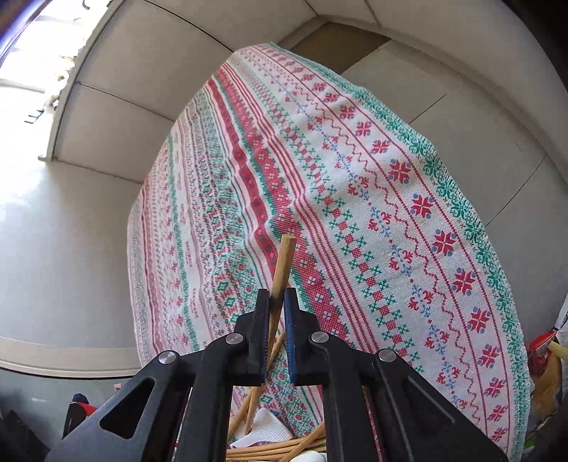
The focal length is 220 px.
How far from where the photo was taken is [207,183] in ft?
0.918

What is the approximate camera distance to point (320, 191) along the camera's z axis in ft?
0.530

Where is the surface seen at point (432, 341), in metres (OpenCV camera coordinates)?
(0.100, 0.065, 0.103)

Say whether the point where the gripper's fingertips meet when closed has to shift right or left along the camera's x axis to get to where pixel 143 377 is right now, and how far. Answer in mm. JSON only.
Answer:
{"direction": "left", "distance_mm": 47}

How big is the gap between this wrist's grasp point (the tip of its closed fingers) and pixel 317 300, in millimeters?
42

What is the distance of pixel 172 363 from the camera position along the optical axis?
6.3 cm

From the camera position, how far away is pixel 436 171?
0.114m

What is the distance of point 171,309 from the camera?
299 mm

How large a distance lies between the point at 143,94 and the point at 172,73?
0.470ft

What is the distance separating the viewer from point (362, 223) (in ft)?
0.475

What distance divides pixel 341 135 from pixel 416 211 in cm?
9.3

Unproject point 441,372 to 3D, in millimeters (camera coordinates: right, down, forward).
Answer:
(108, 87, 93)

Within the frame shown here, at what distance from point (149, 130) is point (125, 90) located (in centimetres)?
24.4

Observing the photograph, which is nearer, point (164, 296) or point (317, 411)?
point (317, 411)

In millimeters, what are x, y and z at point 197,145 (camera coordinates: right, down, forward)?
(-136, -161, 329)

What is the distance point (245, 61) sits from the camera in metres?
0.294

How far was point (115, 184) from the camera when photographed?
2.755ft

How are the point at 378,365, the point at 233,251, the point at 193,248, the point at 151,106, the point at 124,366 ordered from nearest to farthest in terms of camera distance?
1. the point at 378,365
2. the point at 233,251
3. the point at 193,248
4. the point at 124,366
5. the point at 151,106

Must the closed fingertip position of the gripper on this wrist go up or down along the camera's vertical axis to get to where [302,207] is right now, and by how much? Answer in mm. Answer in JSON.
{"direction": "up", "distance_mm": 62}

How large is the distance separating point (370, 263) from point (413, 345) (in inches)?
2.57

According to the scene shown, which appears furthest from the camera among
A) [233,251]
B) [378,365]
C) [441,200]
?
[233,251]

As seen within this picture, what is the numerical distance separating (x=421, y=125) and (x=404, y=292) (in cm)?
48.6

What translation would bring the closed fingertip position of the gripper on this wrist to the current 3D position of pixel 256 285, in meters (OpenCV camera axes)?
(-0.021, 0.005, 0.069)

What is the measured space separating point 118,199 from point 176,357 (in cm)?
106.8

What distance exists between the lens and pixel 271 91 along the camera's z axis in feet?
0.769

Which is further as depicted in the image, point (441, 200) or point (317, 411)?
point (317, 411)

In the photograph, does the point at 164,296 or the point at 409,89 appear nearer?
the point at 164,296
